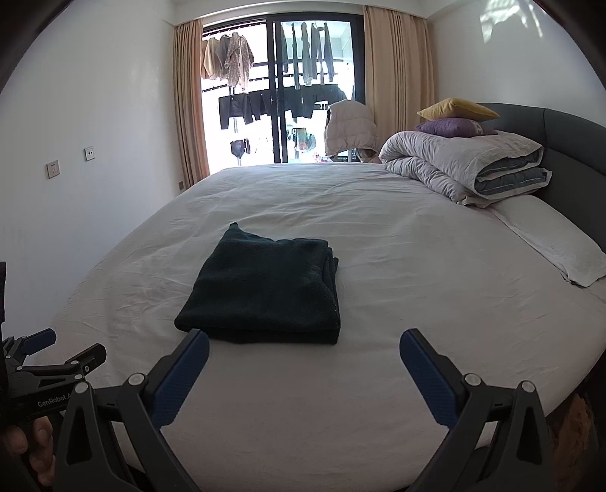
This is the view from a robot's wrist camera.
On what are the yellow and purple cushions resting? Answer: The yellow and purple cushions are resting on top of the folded quilt.
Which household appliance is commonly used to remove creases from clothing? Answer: An iron
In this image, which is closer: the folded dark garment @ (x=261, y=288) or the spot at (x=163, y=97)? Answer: folded dark garment @ (x=261, y=288)
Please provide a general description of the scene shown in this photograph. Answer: The photograph shows a bedroom with a large bed covered in a pale sheet, on which a folded dark garment lies in front of a gripper. A folded quilt, cushions and a pillow are near the dark headboard. In the background, laundry hangs beyond glass doors framed by beige curtains.
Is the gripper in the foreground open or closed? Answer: It is open.
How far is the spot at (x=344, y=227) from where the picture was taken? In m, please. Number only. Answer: 0.652
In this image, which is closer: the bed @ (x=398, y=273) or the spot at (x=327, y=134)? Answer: bed @ (x=398, y=273)
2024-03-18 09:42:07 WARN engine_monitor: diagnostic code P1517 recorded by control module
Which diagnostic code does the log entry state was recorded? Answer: P1517
